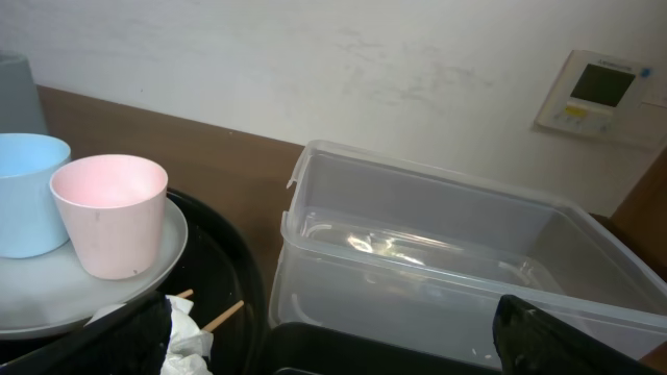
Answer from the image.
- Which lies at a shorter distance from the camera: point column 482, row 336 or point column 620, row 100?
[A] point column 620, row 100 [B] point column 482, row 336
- [B] point column 482, row 336
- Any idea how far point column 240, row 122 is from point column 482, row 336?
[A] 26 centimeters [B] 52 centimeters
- [B] 52 centimeters
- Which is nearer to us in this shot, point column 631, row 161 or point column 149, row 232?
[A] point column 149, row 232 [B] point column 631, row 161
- [A] point column 149, row 232
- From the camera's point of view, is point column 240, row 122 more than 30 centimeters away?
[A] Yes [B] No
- [A] Yes
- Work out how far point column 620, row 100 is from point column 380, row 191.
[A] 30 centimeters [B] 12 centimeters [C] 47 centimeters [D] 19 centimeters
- [C] 47 centimeters
